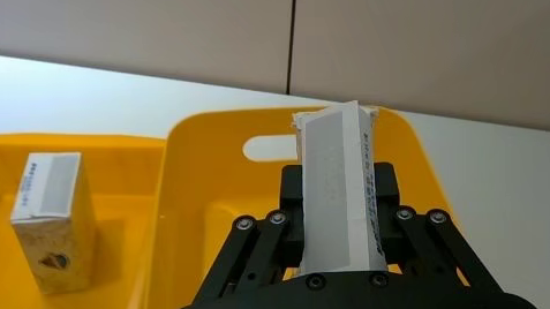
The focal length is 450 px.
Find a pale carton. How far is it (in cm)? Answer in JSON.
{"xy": [336, 181], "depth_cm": 15.3}
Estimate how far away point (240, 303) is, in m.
0.113
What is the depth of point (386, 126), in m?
0.398
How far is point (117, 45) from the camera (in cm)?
53.2
